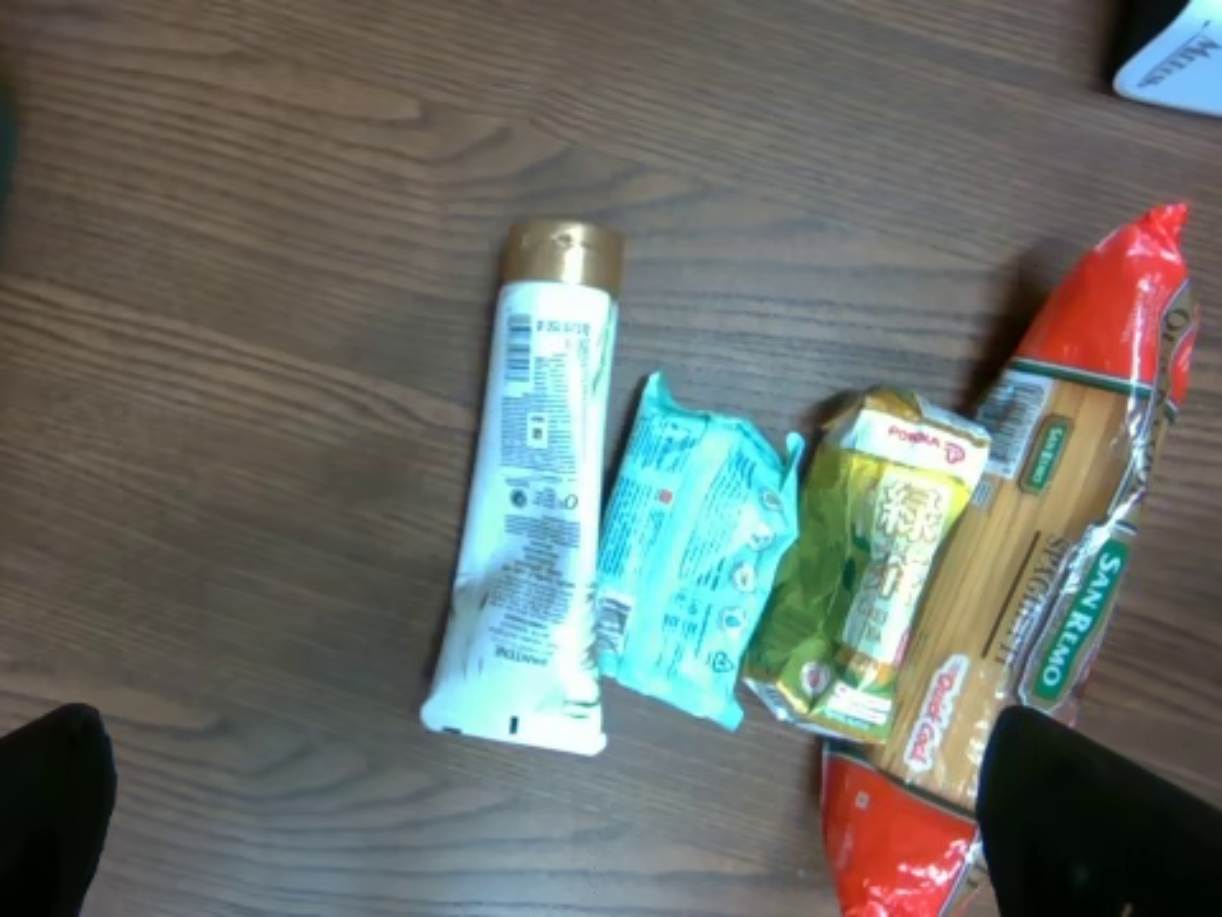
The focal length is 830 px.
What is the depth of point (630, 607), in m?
0.34
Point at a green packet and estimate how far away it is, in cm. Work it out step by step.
Position in the image: (701, 526)
Endpoints: (649, 693), (734, 417)
Size in the image = √((734 − 649)² + (693 − 417)²) = 289 px
Actual size ≈ 12.0 cm
Distance = focal length × actual size ÷ size in the image = 830 × 12.0 ÷ 289 = 34.5 cm
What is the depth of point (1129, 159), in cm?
36.7
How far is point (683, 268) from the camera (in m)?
0.37
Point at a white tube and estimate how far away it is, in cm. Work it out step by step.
Position in the image: (515, 678)
Endpoints: (513, 743), (530, 226)
Size in the image = √((530 − 513)² + (743 − 226)²) = 517 px
Actual size ≈ 20.9 cm
Distance = focal length × actual size ÷ size in the image = 830 × 20.9 ÷ 517 = 33.6 cm
